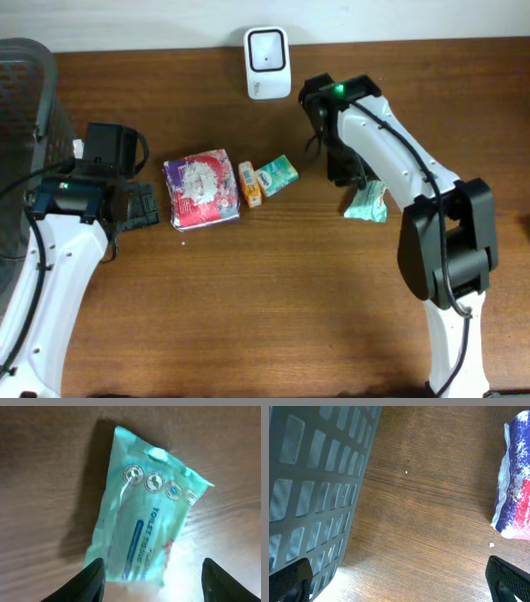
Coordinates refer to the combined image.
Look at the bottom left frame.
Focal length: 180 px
Question: In this image, how far are the gripper's fingertips from the teal tissue pack located at (144,523)?
a) 4 centimetres b) 7 centimetres
Answer: a) 4 centimetres

